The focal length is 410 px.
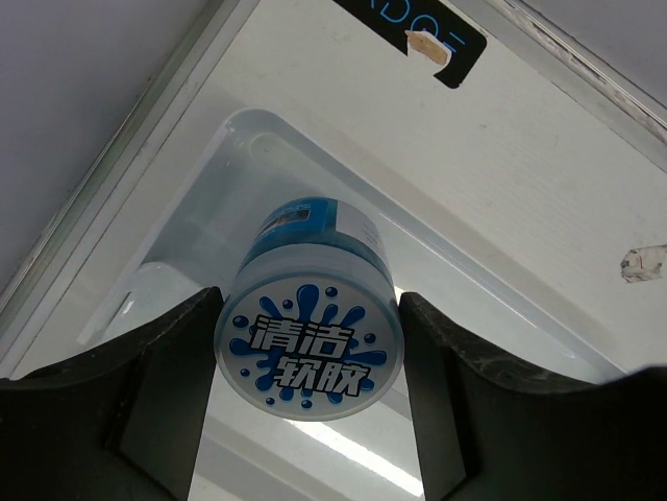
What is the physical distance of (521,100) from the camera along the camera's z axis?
0.23m

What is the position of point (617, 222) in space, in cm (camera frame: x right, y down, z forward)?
(17.3, -1.9, 23.9)

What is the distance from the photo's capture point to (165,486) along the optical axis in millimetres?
96

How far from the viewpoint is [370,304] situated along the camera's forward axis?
0.13 meters

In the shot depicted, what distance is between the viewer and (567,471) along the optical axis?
0.169ft

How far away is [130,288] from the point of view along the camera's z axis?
0.664 feet

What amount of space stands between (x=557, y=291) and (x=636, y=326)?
5.6 centimetres

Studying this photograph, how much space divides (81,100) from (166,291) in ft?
0.33

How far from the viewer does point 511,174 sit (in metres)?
0.23

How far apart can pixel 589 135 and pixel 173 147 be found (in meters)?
0.23

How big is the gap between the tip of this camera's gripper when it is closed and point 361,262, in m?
0.02

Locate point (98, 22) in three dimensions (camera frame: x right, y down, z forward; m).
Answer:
(-0.098, -0.100, 0.175)

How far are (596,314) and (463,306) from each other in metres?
0.08

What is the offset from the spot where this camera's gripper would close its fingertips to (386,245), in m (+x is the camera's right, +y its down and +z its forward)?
(0.039, -0.022, 0.076)

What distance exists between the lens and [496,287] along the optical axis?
0.23 meters

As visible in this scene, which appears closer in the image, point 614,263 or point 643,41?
point 643,41

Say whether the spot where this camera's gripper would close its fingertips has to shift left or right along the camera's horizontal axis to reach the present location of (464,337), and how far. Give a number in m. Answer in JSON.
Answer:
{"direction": "right", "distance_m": 0.039}

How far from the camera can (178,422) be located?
103mm

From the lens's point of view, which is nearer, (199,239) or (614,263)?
(199,239)

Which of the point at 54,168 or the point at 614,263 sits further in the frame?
the point at 614,263

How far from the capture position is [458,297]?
0.23 m

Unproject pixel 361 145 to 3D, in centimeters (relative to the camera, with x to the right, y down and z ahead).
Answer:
(1.9, -6.0, 22.5)

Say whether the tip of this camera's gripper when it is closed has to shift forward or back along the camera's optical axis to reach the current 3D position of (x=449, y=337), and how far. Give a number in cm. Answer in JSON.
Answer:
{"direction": "back", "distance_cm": 5.1}

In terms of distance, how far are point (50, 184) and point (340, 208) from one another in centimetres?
15.2

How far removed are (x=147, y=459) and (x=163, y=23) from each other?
21.1 cm
